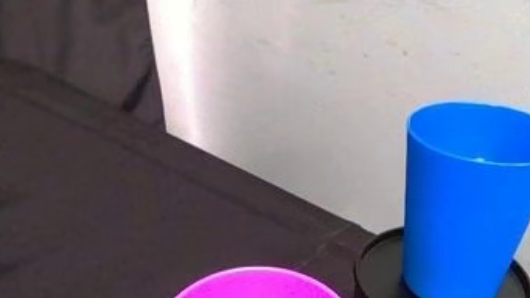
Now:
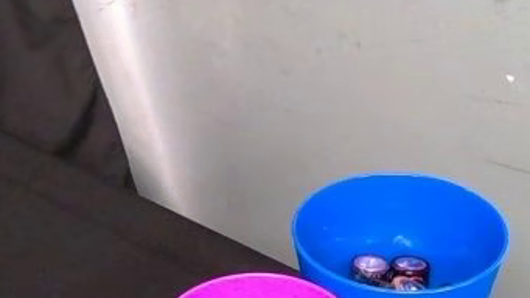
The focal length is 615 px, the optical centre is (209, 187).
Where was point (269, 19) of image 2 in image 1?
[324, 22]
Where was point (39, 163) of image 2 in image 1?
[111, 116]
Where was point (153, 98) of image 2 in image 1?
[195, 86]
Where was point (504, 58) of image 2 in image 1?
out of view
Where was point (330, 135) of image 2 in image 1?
[363, 134]
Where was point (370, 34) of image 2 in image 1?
[417, 44]
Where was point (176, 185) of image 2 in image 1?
hidden
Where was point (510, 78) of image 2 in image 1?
out of view
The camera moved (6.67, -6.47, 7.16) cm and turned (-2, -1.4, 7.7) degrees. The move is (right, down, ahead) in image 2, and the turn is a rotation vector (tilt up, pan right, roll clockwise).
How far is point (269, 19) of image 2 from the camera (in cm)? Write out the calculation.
Same point in image 1: (324, 22)
Lens distortion: small
With the camera's turn undone = (324, 22) rotated by (2, 1.4, -7.7) degrees = (316, -17)
Disparity in x = 316 - 269 = 47 px
Pixels from centre = 316 - 209 = 107 px
Depth = (focal length * move right - pixels from centre * move ahead) / disparity = (615 * 6.67 - 107 * 7.16) / 47 = (4102.05 - 766.12) / 47 = 3335.93 / 47 = 71.0 cm
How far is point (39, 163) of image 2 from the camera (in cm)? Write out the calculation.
Same point in image 1: (111, 116)
Lens distortion: small
With the camera's turn undone = (111, 116) rotated by (2, 1.4, -7.7) degrees = (116, 107)
Disparity in x = 116 - 39 = 77 px
Pixels from centre = 116 - 209 = -93 px
Depth = (focal length * move right - pixels from centre * move ahead) / disparity = (615 * 6.67 - (-93) * 7.16) / 77 = (4102.05 - (-665.88)) / 77 = 4767.93 / 77 = 61.9 cm
